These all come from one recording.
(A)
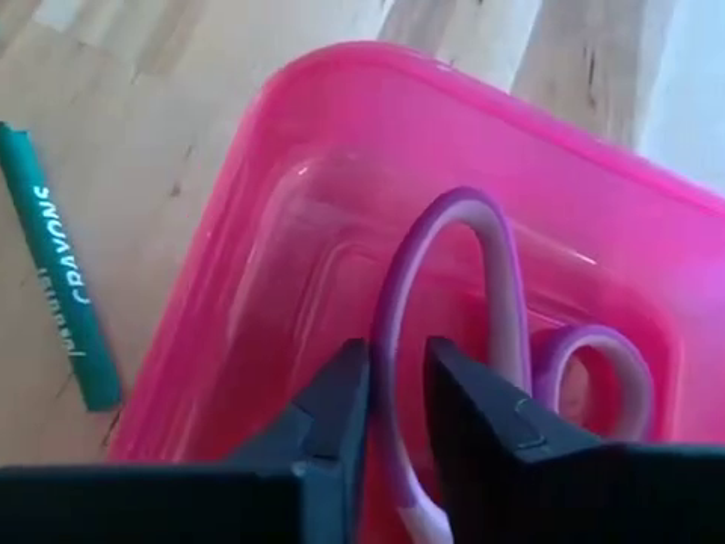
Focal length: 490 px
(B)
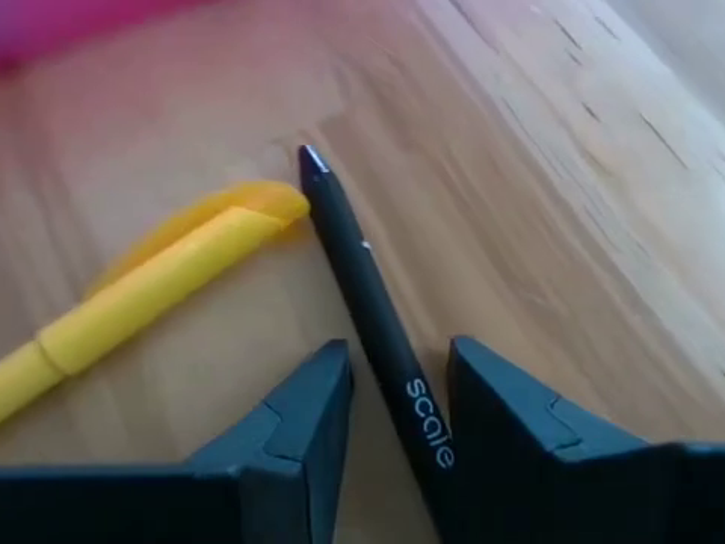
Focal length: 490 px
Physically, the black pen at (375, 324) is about seven centimetres in length.
